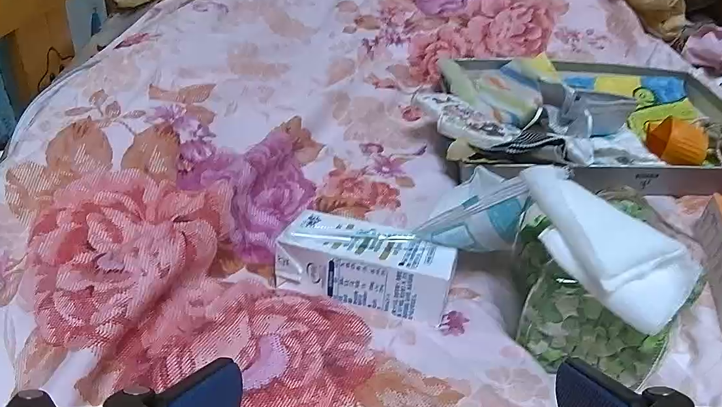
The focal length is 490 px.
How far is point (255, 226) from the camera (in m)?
0.340
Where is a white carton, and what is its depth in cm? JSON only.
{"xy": [368, 269], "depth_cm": 29.5}
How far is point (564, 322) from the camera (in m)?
0.273
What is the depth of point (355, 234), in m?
0.320
